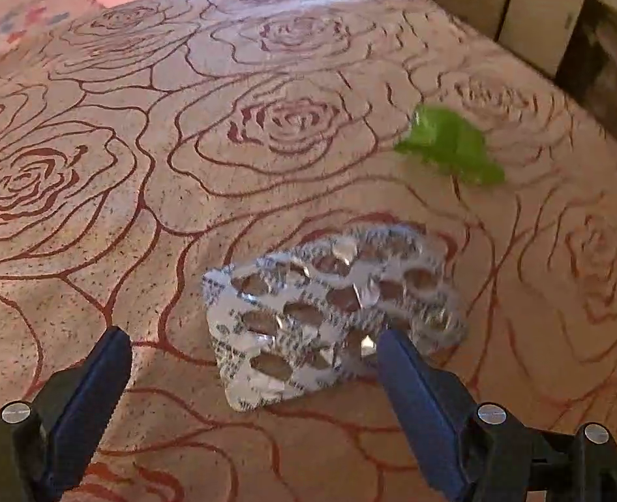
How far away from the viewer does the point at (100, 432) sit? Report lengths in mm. 81 mm.
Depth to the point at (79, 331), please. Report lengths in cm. 13.3 cm.
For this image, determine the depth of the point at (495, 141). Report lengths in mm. 223 mm.
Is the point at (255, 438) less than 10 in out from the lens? Yes.
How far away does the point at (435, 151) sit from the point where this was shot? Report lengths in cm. 18.3 cm.
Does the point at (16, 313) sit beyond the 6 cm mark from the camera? Yes.
